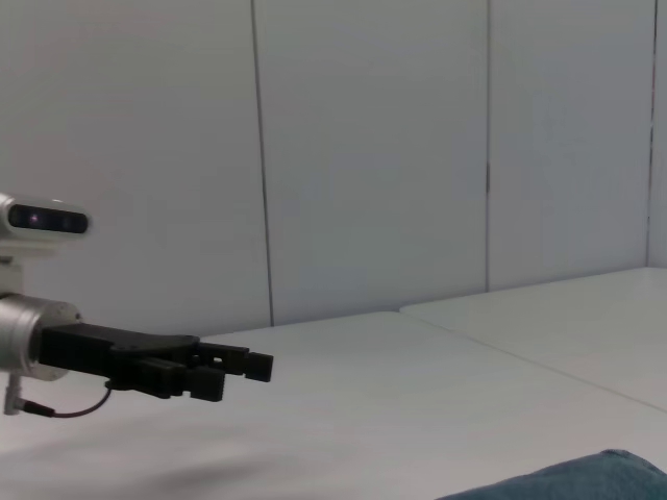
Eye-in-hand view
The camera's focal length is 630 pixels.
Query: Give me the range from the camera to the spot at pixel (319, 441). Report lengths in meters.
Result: 0.528 m
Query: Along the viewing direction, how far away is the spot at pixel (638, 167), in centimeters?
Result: 115.9 cm
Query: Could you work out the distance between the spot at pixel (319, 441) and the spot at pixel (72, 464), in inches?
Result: 7.7 in
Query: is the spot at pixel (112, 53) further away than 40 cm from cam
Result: yep
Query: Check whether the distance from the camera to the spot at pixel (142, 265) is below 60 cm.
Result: nope
